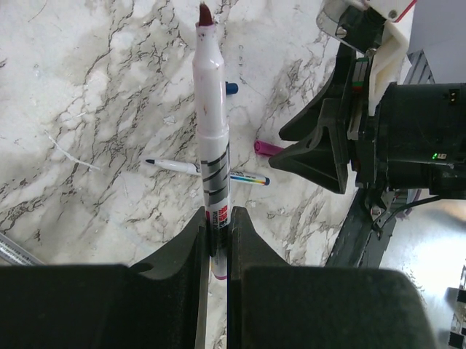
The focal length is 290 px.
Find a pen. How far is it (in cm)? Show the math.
Location: (212, 131)
Endpoints: (197, 142), (229, 140)
Span in pixels = √((229 - 197)² + (142 - 140)²) = 32 px
Actual span ≈ 1.0 cm
Distance = focal length × actual span / span in pixels = 290 × 1.0 / 32 = 9.1 cm
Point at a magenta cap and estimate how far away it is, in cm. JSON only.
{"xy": [263, 148], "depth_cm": 30.5}
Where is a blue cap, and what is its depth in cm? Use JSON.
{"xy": [231, 87], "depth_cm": 27.9}
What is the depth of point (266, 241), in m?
0.315
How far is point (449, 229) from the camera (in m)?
0.679
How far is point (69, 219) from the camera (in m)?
0.199
